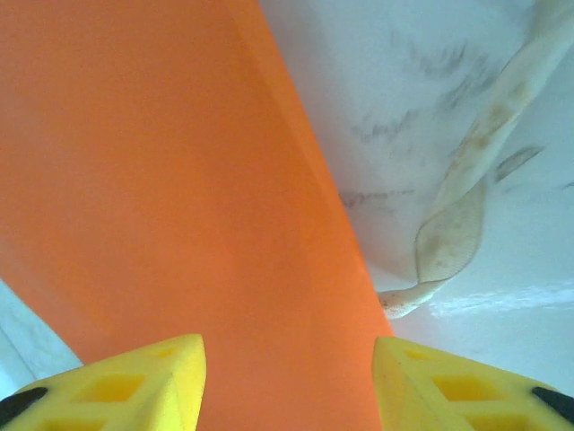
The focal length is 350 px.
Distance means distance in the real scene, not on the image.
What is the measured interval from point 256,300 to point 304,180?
0.07 meters

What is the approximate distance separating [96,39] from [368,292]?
16.6 cm

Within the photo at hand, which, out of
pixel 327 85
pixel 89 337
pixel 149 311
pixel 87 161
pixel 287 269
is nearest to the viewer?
pixel 327 85

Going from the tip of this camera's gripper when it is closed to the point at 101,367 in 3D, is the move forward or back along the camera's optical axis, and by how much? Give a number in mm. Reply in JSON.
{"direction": "back", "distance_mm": 21}

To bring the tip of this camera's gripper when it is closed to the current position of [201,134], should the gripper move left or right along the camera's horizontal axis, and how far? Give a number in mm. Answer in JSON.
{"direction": "left", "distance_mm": 39}

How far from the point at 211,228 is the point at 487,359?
0.13 metres

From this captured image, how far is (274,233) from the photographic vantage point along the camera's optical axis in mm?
163

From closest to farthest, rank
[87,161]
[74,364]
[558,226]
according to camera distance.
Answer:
[558,226], [87,161], [74,364]

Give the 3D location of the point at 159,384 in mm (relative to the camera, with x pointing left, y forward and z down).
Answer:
(24, 66, 31)

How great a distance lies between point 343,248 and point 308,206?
0.93 inches

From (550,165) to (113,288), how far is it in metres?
0.23

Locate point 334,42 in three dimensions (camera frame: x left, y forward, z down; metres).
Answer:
(-0.017, 0.124, -0.062)

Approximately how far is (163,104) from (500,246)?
0.487ft

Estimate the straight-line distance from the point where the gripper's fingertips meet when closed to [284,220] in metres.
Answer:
0.07

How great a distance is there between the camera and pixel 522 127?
106 millimetres

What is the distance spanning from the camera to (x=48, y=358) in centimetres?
46.6

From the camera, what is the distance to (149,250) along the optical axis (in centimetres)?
19.7

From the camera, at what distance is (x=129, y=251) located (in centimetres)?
20.4

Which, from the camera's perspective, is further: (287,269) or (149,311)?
(149,311)

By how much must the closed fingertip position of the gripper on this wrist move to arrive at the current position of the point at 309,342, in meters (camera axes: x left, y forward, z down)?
(-0.011, 0.085, 0.027)

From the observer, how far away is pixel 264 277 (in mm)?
174

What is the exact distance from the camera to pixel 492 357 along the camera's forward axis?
140 millimetres

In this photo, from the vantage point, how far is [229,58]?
5.52 inches

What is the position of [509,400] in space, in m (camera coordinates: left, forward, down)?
(-0.038, 0.060, 0.031)

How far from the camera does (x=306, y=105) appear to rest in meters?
0.14

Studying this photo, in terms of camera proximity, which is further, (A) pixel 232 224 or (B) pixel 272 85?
(A) pixel 232 224

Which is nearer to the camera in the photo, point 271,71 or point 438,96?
point 438,96
